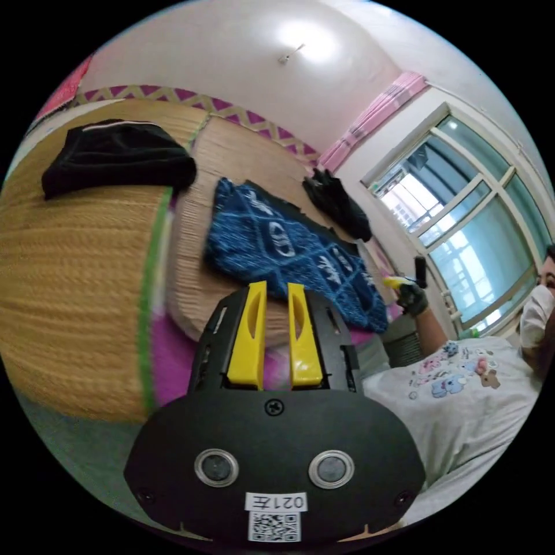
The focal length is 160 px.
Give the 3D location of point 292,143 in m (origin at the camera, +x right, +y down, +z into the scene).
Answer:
(0.185, -1.910, 1.741)

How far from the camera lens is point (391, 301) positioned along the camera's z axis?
2.439 ft

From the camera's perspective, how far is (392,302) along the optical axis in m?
0.76

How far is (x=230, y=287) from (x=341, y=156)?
2.45 meters

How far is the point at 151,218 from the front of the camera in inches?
8.48

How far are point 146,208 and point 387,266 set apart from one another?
4.931ft

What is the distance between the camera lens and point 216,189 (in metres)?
0.37

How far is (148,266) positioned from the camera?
0.18 m

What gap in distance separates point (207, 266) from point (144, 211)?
15.8 centimetres

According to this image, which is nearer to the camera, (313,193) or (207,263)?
(207,263)

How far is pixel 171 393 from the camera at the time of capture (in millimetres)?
135

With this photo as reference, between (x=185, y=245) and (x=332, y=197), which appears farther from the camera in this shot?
(x=332, y=197)

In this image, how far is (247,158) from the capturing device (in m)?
0.66

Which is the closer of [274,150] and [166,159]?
[166,159]

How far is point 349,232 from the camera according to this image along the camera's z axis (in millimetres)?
880

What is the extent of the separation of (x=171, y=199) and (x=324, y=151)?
100.86 inches

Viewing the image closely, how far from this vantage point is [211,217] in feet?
1.05

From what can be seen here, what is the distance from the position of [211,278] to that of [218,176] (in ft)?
1.23

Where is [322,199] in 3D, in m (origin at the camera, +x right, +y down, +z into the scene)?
(0.227, -0.428, 0.755)

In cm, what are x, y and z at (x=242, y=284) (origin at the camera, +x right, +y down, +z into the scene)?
(-6.3, 0.4, 27.7)

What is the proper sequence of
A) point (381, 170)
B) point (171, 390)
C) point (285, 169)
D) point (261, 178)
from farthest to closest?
point (381, 170)
point (285, 169)
point (261, 178)
point (171, 390)

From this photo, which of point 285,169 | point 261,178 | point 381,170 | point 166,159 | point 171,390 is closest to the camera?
point 171,390

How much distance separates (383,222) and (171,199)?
74.54 inches
